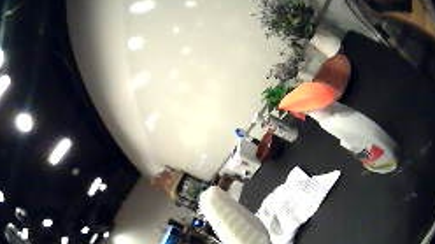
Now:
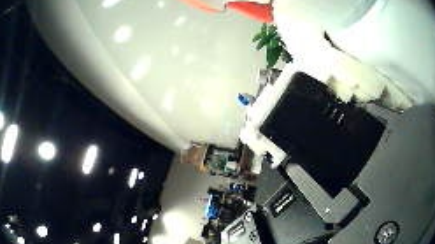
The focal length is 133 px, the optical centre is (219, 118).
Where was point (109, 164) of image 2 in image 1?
[75, 164]
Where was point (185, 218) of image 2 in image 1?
out of view
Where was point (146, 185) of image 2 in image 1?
[105, 198]
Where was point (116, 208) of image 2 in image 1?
[70, 212]
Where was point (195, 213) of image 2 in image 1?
[150, 241]
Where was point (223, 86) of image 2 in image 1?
[219, 120]
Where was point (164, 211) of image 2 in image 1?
[116, 231]
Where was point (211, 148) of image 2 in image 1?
[185, 176]
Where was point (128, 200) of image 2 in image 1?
[84, 209]
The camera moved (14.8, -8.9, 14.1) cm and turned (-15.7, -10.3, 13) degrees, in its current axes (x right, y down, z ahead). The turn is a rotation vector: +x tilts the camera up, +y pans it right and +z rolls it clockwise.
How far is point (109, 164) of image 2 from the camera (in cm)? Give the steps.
Match in image 1: (75, 164)
Lens distortion: too large to triangulate
Estimated depth ~ 299.8 cm
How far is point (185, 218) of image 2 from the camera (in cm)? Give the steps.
Match in image 1: out of view, so can't triangulate
Estimated depth ~ 474.5 cm
